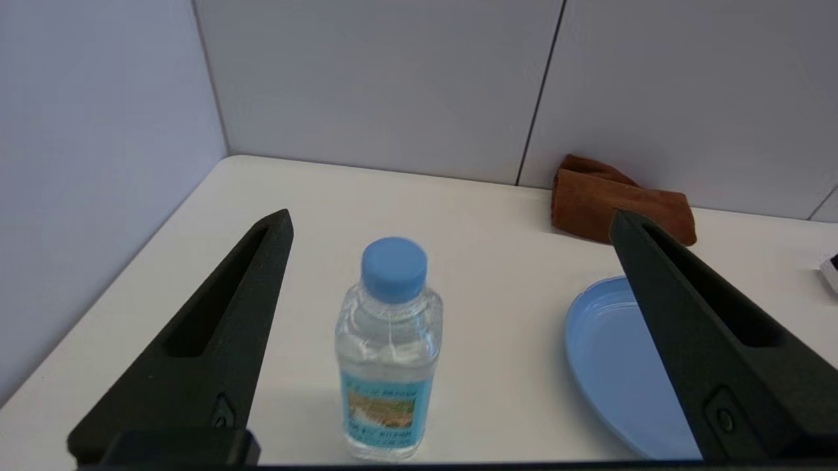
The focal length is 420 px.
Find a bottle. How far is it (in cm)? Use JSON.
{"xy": [388, 331], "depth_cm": 20.9}
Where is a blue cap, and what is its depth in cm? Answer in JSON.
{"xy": [394, 260], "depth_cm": 20.2}
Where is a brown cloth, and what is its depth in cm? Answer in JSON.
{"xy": [594, 191], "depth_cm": 50.8}
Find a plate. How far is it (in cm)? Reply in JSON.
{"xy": [615, 362], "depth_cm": 37.7}
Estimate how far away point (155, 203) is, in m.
0.453
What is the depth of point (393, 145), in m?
0.567
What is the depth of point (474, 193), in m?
0.564
